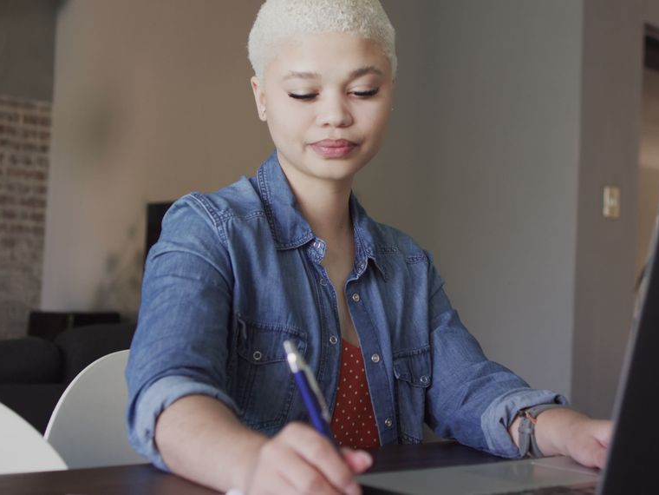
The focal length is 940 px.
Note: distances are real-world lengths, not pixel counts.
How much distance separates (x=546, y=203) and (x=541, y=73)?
2.03ft

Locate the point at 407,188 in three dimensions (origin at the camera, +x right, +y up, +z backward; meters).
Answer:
(0.42, 0.32, -5.09)

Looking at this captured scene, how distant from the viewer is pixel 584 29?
4.26 meters

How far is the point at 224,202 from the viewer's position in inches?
45.0

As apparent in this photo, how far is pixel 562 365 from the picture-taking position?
422 centimetres

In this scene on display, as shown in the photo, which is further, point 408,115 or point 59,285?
point 59,285

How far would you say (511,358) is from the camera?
4488mm

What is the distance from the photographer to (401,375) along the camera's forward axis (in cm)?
123

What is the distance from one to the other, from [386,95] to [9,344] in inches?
58.3

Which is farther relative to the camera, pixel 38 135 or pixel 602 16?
pixel 38 135

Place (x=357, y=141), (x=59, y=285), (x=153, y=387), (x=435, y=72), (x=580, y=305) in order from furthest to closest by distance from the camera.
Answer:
(x=59, y=285), (x=435, y=72), (x=580, y=305), (x=357, y=141), (x=153, y=387)

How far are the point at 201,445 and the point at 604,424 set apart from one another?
18.7 inches

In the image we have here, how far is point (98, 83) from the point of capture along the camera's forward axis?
619 cm

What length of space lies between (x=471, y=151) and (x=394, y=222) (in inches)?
23.8

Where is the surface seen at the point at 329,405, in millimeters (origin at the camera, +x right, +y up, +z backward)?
(-1, -197, -1164)

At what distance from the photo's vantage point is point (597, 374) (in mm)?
4309

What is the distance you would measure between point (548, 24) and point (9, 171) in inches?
152

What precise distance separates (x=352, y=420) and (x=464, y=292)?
3.65 meters

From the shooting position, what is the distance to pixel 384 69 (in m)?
1.17

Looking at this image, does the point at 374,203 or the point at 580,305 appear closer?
the point at 580,305

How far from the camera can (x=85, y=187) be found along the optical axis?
6222mm

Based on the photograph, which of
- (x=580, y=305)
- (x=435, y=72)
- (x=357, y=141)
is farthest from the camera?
(x=435, y=72)

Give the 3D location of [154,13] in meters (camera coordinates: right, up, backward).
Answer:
(-1.09, 1.46, -5.81)
